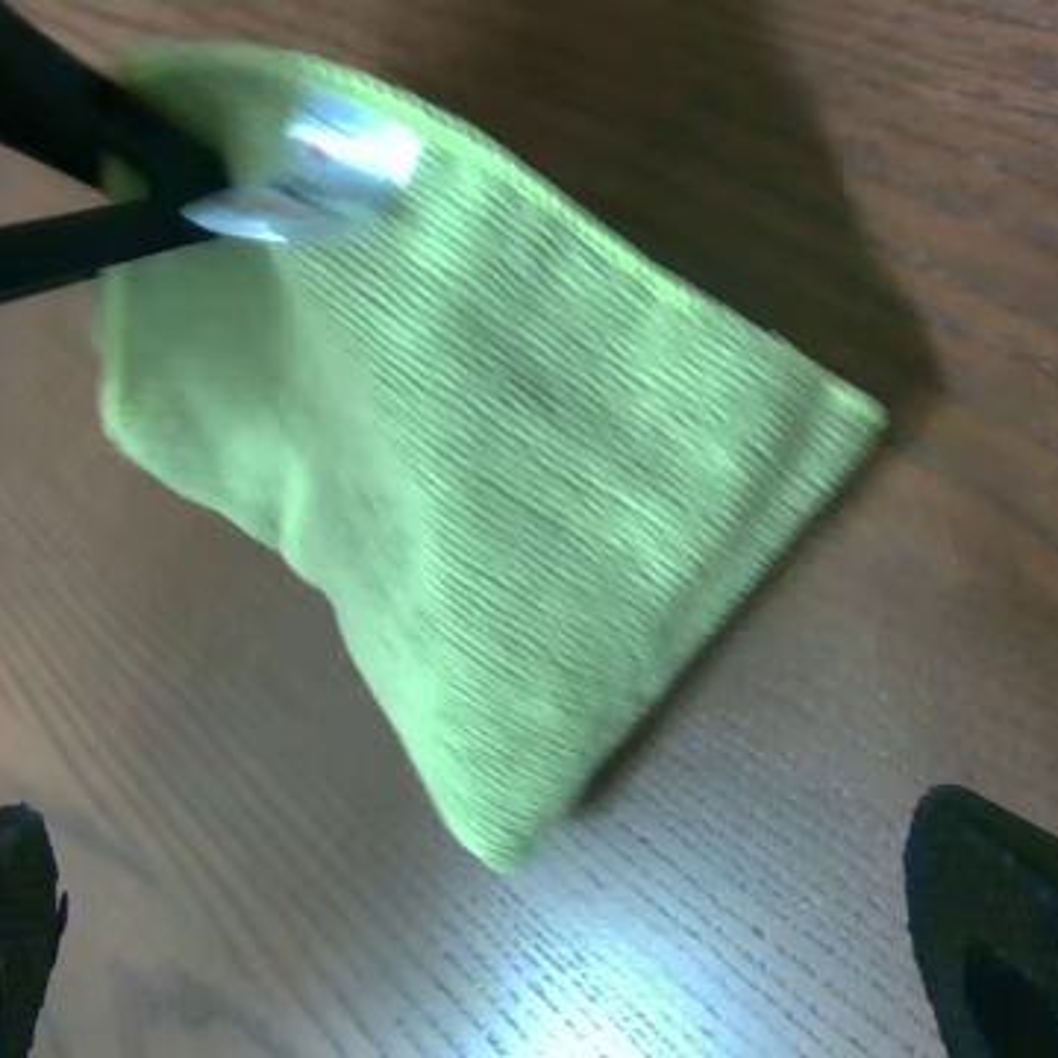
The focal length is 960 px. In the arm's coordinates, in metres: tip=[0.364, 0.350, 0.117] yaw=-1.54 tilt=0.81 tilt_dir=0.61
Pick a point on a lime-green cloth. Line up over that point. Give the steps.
Lime-green cloth: pixel (521, 445)
Where the gripper would land: (759, 805)
Gap right in the picture ≈ -0.027 m
Gap up in the picture ≈ 0.068 m
Picture right, in the arm's axes = (cos(yaw), sin(yaw)) = (cos(-1.54), sin(-1.54)) = (0.031, -1.000)
Picture up, in the arm's axes = (-sin(yaw), cos(yaw)) = (1.000, 0.031)
Move = gap right × picture right + gap up × picture up = -0.027 × (0.031, -1.000) + 0.068 × (1.000, 0.031) = (0.067, 0.029) m
Goal = tip + move = (0.364, 0.350) + (0.067, 0.029) = (0.431, 0.379) m
Distance to move = √(0.067² + 0.029²) = 0.073 m
Lined up already (within 0.02 m)? 0.073 ≥ 0.02, so no
